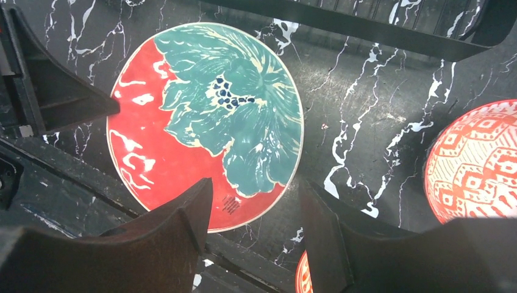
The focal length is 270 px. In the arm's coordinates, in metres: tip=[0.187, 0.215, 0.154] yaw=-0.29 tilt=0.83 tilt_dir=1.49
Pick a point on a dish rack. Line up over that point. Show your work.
Dish rack: at (447, 30)
Spot straight below the gripper: (275, 158)
Offset right in the image ≈ 0.161 m
Offset up in the image ≈ 0.122 m
Image right, in the arm's axes = (cos(yaw), sin(yaw)) = (cos(-0.29), sin(-0.29)) = (0.958, -0.286)
Image up, in the arm's axes = (-sin(yaw), cos(yaw)) = (0.286, 0.958)
Move = offset right * image right + offset up * image up = 0.161 * (0.958, -0.286) + 0.122 * (0.286, 0.958) = (0.189, 0.071) m
Target = tip + move = (0.187, 0.215) + (0.189, 0.071) = (0.376, 0.286) m
Distance to move = sqrt(0.189^2 + 0.071^2) = 0.202 m
Lined up before moving (within 0.02 m)? 0.202 >= 0.02, so no
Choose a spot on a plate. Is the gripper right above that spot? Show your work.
Plate: at (209, 120)
Spot straight below the gripper: (275, 158)
Offset right in the image ≈ -0.073 m
Offset up in the image ≈ 0.039 m
Image right, in the arm's axes = (cos(yaw), sin(yaw)) = (cos(-0.29), sin(-0.29)) = (0.958, -0.286)
Image up, in the arm's axes = (-sin(yaw), cos(yaw)) = (0.286, 0.958)
Move = offset right * image right + offset up * image up = -0.073 * (0.958, -0.286) + 0.039 * (0.286, 0.958) = (-0.059, 0.058) m
Target = tip + move = (0.187, 0.215) + (-0.059, 0.058) = (0.128, 0.273) m
Distance to move = sqrt((-0.059)^2 + 0.058^2) = 0.083 m
Lined up (within 0.02 m)? 0.083 >= 0.02, so no
